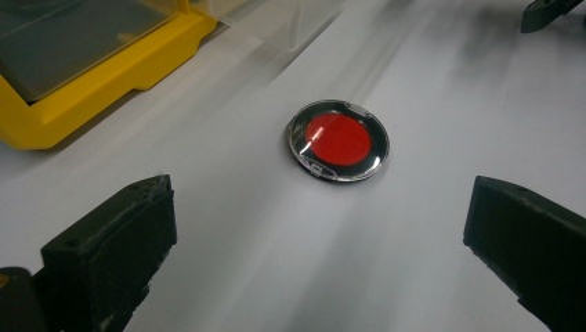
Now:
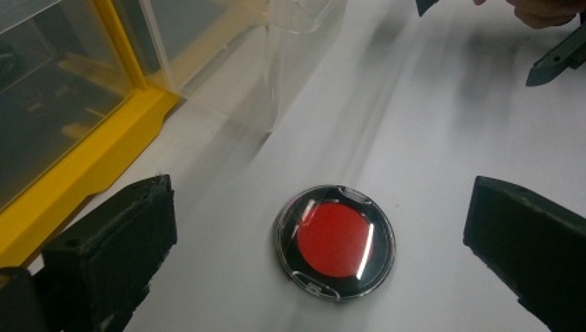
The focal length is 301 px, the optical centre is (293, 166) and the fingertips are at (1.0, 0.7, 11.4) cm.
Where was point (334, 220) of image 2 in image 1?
[339, 125]
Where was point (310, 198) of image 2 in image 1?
[320, 108]
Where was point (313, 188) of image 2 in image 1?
[323, 101]
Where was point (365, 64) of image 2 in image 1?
[378, 22]
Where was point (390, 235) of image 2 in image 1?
[386, 140]
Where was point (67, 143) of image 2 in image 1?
[119, 43]
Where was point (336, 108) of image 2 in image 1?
[350, 51]
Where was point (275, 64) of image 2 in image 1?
out of view
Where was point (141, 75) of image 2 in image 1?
[187, 2]
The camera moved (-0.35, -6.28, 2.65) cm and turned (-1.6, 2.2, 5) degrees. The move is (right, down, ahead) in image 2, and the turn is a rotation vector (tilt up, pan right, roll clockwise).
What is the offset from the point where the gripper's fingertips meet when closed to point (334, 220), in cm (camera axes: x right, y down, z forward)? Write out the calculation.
Same point in image 1: (339, 125)
Lens distortion: small
Corrected for the turn = (339, 125) rotated by (1.6, -2.2, -5) degrees = (323, 113)
Disparity in y = 113 − 220 = -107 px
Pixels from centre = 113 − 166 = -53 px
Depth = (focal length × move down − pixels from centre × move ahead) ÷ disparity = (301 × (-6.28) − (-53) × 2.65) ÷ (-107) = (-1890.28 − (-140.45)) ÷ (-107) = -1749.83 ÷ (-107) = 16.4 cm
Right of the camera = (x − centre x) × depth ÷ focal length = (334 − 293) × 16.4 ÷ 301 = 2.2 cm
Down from the camera = (y − centre y) × depth ÷ focal length = (220 − 166) × 16.4 ÷ 301 = 2.9 cm
From the fingertips = (right, down, depth) − fingertips = (2.2, 2.9, 16.4) − (1.0, 0.7, 11.4) = (1.2, 2.2, 5.0) cm
If I closed now, would that point be between the fingertips? no
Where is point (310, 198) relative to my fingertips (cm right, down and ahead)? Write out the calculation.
Same point in image 1: (320, 108)
Lens distortion: small
Corrected for the turn = (320, 108) rotated by (1.6, -2.2, -5) degrees = (303, 98)
Disparity in y = 98 − 198 = -100 px
Pixels from centre = 98 − 166 = -68 px
Depth = (focal length × move down − pixels from centre × move ahead) ÷ disparity = (301 × (-6.28) − (-68) × 2.65) ÷ (-100) = (-1890.28 − (-180.2)) ÷ (-100) = -1710.08 ÷ (-100) = 17.1 cm
Right of the camera = (x − centre x) × depth ÷ focal length = (310 − 293) × 17.1 ÷ 301 = 1.0 cm
Down from the camera = (y − centre y) × depth ÷ focal length = (198 − 166) × 17.1 ÷ 301 = 1.8 cm
From the fingertips = (right, down, depth) − fingertips = (1.0, 1.8, 17.1) − (1.0, 0.7, 11.4) = (0.0, 1.1, 5.7) cm
If I closed now, would that point be between the fingertips? no
